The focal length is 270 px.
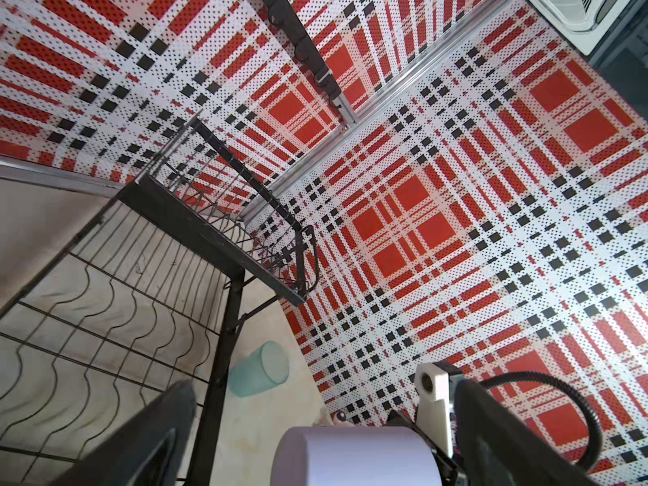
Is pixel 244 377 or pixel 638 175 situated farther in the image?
pixel 638 175

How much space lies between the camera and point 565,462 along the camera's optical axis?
0.204ft

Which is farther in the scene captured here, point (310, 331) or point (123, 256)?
point (310, 331)

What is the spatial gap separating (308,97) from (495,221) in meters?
0.53

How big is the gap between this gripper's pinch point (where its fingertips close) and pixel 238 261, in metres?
0.29

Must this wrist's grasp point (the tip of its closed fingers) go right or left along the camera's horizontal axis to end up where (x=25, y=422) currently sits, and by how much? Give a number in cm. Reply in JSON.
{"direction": "left", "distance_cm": 32.1}

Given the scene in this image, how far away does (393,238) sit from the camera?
2.463 ft

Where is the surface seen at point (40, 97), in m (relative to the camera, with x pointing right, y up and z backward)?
(-0.421, 0.202, -0.403)

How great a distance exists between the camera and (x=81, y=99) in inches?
16.96

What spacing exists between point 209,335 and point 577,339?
777 millimetres

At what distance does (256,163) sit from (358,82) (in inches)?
13.11

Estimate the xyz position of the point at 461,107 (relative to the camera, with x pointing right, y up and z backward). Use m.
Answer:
(0.353, 0.325, -0.697)

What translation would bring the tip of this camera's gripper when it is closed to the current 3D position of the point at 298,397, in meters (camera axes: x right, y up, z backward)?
(-0.060, -0.302, -0.573)

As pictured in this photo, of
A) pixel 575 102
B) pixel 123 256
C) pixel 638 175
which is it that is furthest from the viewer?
pixel 575 102

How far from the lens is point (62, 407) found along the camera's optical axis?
324 millimetres

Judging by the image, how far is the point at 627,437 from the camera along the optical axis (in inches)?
21.97

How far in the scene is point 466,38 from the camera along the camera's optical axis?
690 mm

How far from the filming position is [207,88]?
514 mm

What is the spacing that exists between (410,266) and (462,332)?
192 millimetres

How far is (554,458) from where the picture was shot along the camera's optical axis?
6.2cm

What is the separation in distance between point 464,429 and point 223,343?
50.4 cm

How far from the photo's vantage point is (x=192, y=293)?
0.57 metres

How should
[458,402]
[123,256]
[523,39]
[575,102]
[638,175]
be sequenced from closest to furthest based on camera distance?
[458,402] → [123,256] → [638,175] → [575,102] → [523,39]

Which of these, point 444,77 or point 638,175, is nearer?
point 638,175

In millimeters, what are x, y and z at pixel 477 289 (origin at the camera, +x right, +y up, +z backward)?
(375, -106, -668)

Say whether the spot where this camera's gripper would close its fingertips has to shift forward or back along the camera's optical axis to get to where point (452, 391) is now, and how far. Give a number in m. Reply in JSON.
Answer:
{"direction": "forward", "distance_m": 0.215}

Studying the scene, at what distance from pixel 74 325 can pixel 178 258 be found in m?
0.23
